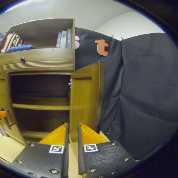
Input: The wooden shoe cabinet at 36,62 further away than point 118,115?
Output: No.
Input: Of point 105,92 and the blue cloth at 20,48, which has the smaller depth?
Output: The blue cloth at 20,48 is closer.
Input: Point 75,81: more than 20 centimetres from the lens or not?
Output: Yes.
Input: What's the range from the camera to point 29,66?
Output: 30.4 centimetres or so.
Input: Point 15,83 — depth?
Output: Point 15,83 sits about 49.0 centimetres away.
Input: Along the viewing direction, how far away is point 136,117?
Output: 74.6 centimetres from the camera.
